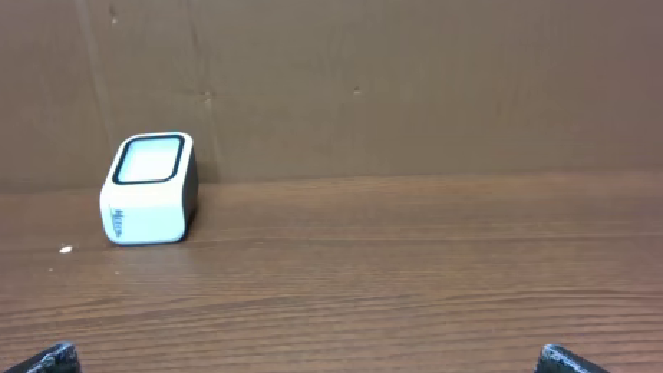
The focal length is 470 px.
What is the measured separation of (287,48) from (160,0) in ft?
0.536

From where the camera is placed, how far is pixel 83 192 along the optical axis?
63.6cm

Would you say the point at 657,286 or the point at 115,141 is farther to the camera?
the point at 115,141

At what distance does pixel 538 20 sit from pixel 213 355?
0.512 meters

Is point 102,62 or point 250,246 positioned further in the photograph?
point 102,62

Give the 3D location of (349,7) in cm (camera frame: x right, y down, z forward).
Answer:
(2.0, -21.1, 55.9)

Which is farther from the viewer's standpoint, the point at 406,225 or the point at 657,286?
the point at 406,225

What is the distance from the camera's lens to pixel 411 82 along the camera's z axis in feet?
1.953

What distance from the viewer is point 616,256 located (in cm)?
44.8

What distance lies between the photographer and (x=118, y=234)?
19.23 inches

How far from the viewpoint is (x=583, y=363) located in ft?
0.273

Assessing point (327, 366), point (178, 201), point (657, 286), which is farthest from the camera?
point (178, 201)

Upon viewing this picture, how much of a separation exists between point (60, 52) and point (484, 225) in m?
0.559

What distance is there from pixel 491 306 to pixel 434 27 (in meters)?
0.340

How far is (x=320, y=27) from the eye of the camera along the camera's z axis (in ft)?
1.864

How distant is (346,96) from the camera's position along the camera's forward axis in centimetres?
60.3

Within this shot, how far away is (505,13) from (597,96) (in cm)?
16.3

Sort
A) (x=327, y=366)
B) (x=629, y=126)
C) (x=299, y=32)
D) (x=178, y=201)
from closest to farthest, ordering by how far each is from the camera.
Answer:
(x=327, y=366), (x=178, y=201), (x=299, y=32), (x=629, y=126)

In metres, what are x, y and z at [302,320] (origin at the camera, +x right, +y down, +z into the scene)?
(-0.024, 0.110, 0.376)

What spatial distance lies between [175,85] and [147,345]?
1.174 ft

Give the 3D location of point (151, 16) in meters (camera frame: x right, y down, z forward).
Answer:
(-0.221, -0.208, 0.561)

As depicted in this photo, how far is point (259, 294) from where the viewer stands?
0.410 meters

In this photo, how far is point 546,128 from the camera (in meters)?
0.619
